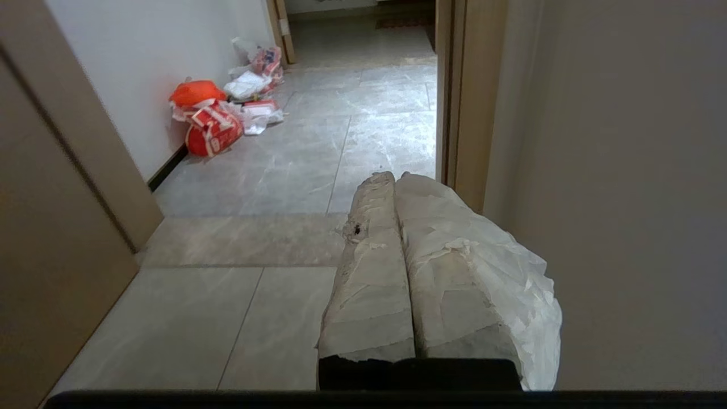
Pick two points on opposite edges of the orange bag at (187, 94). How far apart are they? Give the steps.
Physical size: about 20.2 cm
Edges: (170, 97), (219, 89)
Apparent size = sqrt((219 - 170)^2 + (97 - 89)^2) = 50 px
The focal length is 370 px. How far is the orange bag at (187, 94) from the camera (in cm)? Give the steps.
Depth = focal length * physical size / apparent size = 370 * 20.2 / 50 = 149.5 cm
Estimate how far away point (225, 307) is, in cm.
99.3
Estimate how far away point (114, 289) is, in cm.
103.2
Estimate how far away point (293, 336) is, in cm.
90.2
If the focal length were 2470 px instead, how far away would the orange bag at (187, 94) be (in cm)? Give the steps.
Depth = focal length * physical size / apparent size = 2470 * 20.2 / 50 = 997.9 cm
